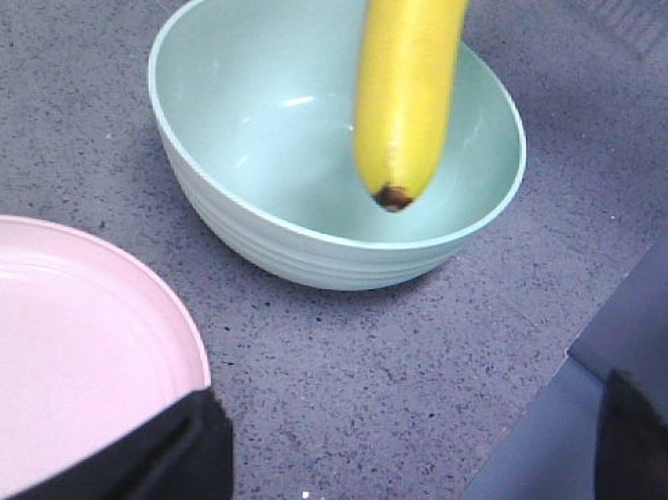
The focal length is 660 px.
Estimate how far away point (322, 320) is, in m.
0.376
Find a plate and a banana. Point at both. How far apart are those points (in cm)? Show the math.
Plate: pixel (99, 343), depth ≈ 32.4 cm
Banana: pixel (409, 53), depth ≈ 30.9 cm
Gap in the image plane ≈ 20.3 cm
Depth gap = 32.4 - 30.9 = 1.5 cm
Total distance = √(gap in the image plane² + depth gap²) = √(20.3² + 1.5²) = 20.4 cm
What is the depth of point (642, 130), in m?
0.582
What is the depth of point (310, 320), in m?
0.374
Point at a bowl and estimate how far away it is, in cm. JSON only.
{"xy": [252, 77], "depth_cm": 40.2}
